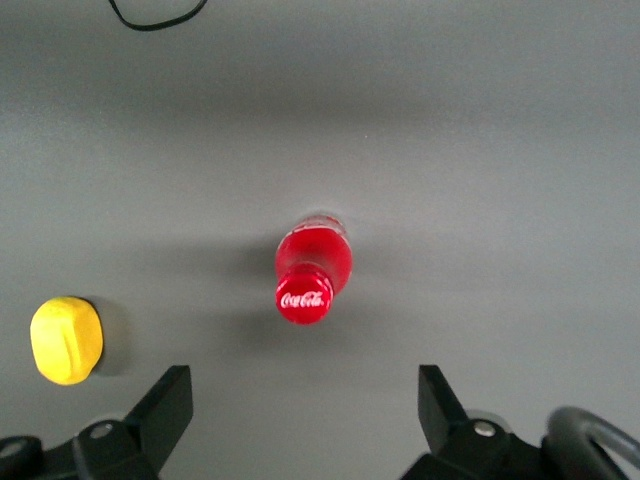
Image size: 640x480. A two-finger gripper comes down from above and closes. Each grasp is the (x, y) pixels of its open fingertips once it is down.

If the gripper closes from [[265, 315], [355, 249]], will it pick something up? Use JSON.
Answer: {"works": true}

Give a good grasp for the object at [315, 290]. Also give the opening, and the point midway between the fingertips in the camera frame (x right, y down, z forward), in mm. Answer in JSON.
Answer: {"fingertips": [[267, 254], [356, 277]], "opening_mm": 48, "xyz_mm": [-7, 14, 204]}

